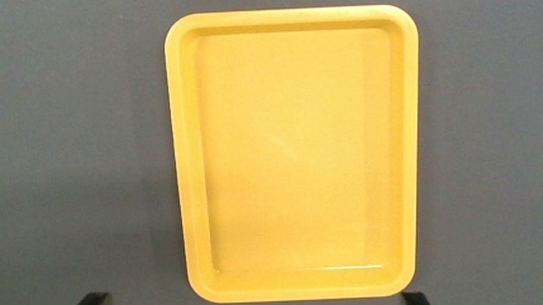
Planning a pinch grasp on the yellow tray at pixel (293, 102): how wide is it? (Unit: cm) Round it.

about 26 centimeters

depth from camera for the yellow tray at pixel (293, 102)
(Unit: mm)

about 548 millimeters

